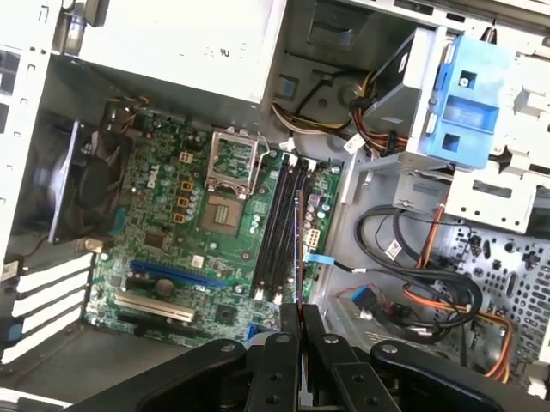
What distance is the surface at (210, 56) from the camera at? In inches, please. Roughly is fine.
It's about 9 inches away.
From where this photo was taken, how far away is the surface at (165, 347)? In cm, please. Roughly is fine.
About 38 centimetres.
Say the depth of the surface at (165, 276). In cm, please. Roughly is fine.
Roughly 38 centimetres.
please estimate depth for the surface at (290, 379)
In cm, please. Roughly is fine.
Somewhere near 9 centimetres.
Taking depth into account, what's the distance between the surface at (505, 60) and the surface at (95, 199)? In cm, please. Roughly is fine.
Close to 33 centimetres.
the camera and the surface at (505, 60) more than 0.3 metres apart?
No
